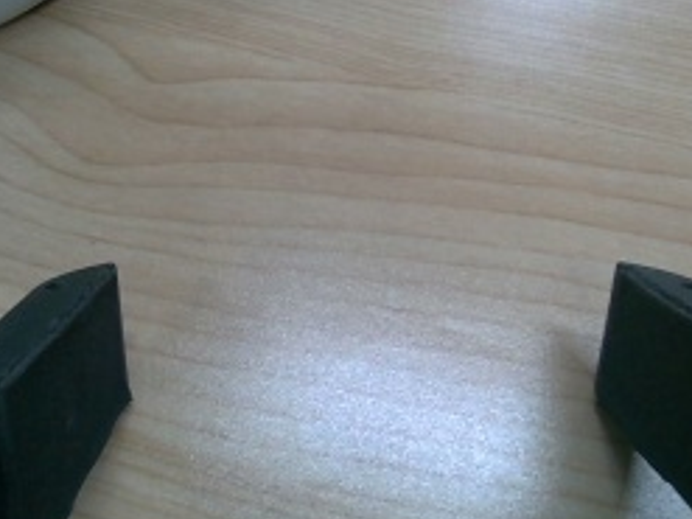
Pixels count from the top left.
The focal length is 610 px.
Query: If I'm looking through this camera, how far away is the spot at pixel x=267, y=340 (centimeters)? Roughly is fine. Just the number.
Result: 10
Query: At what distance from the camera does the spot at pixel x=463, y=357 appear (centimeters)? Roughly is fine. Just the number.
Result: 10
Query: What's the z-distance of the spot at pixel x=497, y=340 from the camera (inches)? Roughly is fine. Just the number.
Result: 4
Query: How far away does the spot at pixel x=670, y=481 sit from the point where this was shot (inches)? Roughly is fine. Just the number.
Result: 3
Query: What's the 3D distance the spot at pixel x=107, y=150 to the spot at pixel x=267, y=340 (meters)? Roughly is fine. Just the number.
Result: 0.05
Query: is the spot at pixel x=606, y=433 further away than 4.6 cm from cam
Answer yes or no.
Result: Yes
